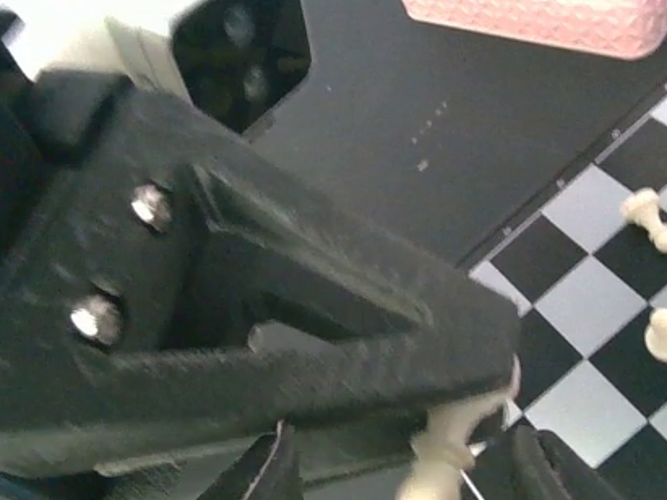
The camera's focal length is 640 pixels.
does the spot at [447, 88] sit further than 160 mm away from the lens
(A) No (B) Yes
(B)
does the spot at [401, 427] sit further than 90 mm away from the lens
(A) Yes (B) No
(A)
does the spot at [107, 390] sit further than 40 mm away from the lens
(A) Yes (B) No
(A)
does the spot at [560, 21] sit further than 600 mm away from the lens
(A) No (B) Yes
(A)
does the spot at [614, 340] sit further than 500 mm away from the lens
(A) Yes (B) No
(B)
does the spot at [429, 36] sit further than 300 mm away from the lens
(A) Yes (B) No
(A)
